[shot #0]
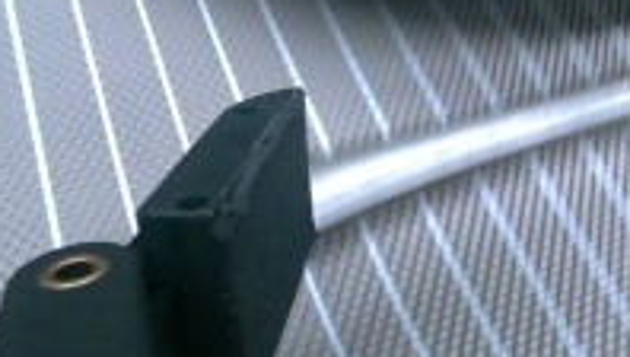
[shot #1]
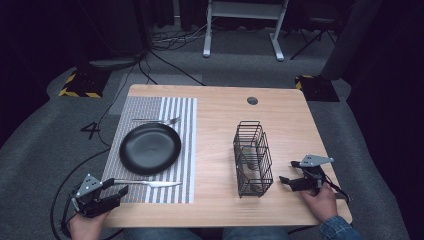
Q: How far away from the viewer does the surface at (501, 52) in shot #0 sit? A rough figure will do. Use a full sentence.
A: The estimated depth of the surface at (501, 52) in shot #0 from the camera is 6 inches.
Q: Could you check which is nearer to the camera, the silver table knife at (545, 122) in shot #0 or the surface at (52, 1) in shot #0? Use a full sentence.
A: Between the silver table knife at (545, 122) in shot #0 and the surface at (52, 1) in shot #0, the one more in the foreground is the silver table knife at (545, 122) in shot #0.
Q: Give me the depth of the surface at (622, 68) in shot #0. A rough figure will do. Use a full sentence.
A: The surface at (622, 68) in shot #0 lies at roughly 6 inches from the camera.
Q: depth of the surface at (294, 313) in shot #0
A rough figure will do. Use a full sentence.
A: Along the camera's viewing axis, the surface at (294, 313) in shot #0 is 5 inches out.
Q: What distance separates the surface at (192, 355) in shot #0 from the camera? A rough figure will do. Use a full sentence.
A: The depth of the surface at (192, 355) in shot #0 is 3 inches.
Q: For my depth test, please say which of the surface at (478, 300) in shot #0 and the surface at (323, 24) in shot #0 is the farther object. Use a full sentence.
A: Of the pair the surface at (478, 300) in shot #0 and the surface at (323, 24) in shot #0, the one farther out is the surface at (323, 24) in shot #0.
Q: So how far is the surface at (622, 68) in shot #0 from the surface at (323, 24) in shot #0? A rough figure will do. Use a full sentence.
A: The 3D distance between the surface at (622, 68) in shot #0 and the surface at (323, 24) in shot #0 comes to 3 inches.
